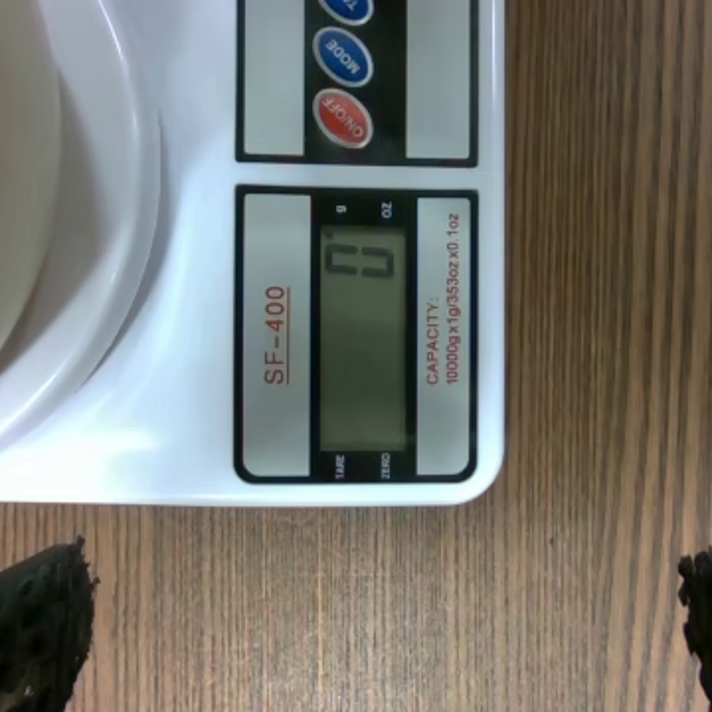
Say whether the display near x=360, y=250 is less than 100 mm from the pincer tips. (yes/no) yes
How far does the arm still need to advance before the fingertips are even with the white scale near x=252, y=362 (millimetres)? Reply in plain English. Still 60 mm.
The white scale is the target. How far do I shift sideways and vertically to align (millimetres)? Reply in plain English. Move 34 mm left and 7 mm up.
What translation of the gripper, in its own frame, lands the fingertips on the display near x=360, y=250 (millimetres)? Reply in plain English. It's 10 mm left, 29 mm up and 73 mm forward in the gripper's frame.
